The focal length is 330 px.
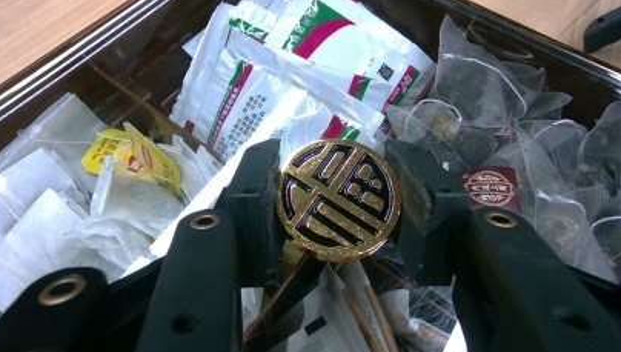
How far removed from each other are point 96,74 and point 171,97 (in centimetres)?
4.3

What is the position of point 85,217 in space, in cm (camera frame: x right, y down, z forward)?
(-7.6, 1.4, 11.0)

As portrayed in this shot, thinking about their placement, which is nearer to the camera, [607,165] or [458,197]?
[458,197]

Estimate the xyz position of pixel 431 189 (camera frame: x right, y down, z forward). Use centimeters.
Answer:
(2.9, 0.3, 7.9)

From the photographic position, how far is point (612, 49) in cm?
23.9

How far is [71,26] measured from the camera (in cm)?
22.1

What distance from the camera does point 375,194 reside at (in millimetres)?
94

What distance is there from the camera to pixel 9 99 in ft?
0.404

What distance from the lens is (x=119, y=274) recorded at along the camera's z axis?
103mm

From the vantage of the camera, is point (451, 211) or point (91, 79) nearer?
point (451, 211)

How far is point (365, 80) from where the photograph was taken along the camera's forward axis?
0.144 metres

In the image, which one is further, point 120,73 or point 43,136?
point 120,73

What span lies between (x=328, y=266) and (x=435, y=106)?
7.9cm

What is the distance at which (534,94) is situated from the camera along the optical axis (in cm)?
15.4

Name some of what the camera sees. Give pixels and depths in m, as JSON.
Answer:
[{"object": "white sachets", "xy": [291, 79], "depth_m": 0.145}, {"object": "yellow-tagged tea bag", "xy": [128, 157], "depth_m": 0.123}, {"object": "round gold-and-black medallion", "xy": [337, 202], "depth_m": 0.093}]

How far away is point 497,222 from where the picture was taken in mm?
74

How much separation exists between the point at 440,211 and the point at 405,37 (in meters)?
0.118

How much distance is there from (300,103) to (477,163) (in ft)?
0.244
